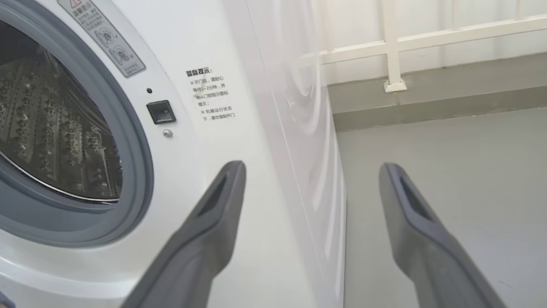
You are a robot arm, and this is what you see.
Q1. Tell me how far into the scene the white railing @ x=481, y=30 sits, measured from the camera. [cm] Number only.
A1. 86.6

Q2. How far into the scene is the surface at x=452, y=197, counting from the camera (cm)? Number only.
A2. 71.6

Q3. Give the depth of the surface at x=168, y=291 relative to the camera. [cm] Number only.
A3. 6.6

Q4. What's the as-the-crow-flies distance from the surface at x=210, y=8 to the white railing @ x=481, y=30 (cm)? Number only.
A4. 92.6

